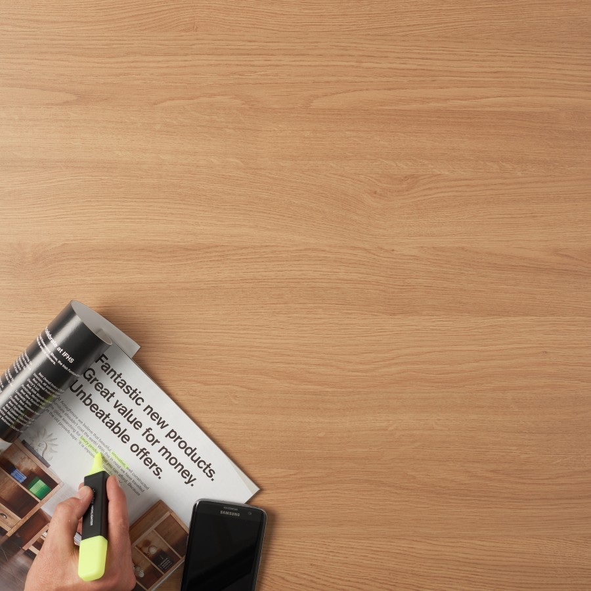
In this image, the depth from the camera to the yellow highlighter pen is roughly 29.9 inches.
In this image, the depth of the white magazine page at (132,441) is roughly 31.5 inches.
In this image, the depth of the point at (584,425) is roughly 31.9 inches.
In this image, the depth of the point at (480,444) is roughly 31.8 inches.
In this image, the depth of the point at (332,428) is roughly 31.6 inches.
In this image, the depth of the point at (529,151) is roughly 32.3 inches.
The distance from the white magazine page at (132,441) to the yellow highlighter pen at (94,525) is 3.3 inches.
